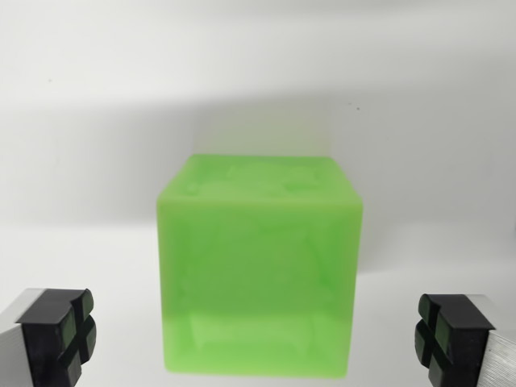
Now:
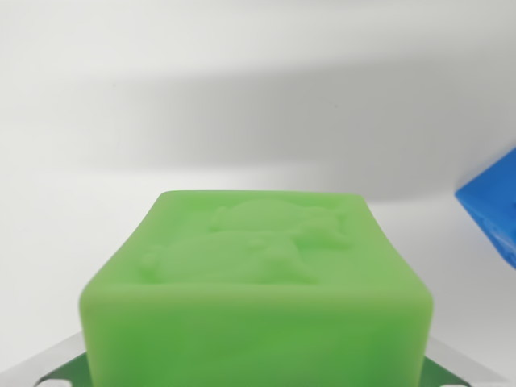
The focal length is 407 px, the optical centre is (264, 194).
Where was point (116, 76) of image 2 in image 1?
[53, 66]
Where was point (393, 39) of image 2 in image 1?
[442, 14]
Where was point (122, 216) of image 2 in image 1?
[69, 256]
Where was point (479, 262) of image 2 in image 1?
out of view
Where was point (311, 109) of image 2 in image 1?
[325, 113]
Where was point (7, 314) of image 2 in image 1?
out of view
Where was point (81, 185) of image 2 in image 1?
[12, 216]
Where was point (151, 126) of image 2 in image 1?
[104, 137]
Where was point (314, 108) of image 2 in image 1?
[330, 112]
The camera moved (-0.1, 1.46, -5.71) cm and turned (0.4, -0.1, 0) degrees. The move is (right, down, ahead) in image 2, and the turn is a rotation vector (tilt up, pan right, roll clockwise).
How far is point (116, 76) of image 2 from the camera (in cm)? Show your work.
Match in image 1: (53, 66)
Lens distortion: small
With the camera's turn undone = (53, 66) rotated by (-0.4, 0.1, 0) degrees = (54, 69)
Disparity in x = 54 − 116 = -62 px
Pixels from centre = 54 − 264 = -210 px
Depth = (focal length × move right − pixels from centre × move ahead) / disparity = (407 × (-0.1) − (-210) × (-5.71)) / (-62) = (-40.7 − 1199.1) / (-62) = -1239.8 / (-62) = 20.0 cm
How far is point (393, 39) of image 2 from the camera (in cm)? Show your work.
Match in image 1: (442, 14)
Lens distortion: small
With the camera's turn undone = (442, 14) rotated by (-0.4, 0.1, 0) degrees = (442, 17)
Disparity in x = 442 − 393 = 49 px
Pixels from centre = 442 − 264 = 178 px
Depth = (focal length × move right − pixels from centre × move ahead) / disparity = (407 × (-0.1) − 178 × (-5.71)) / 49 = (-40.7 − (-1016.38)) / 49 = 975.68 / 49 = 19.9 cm
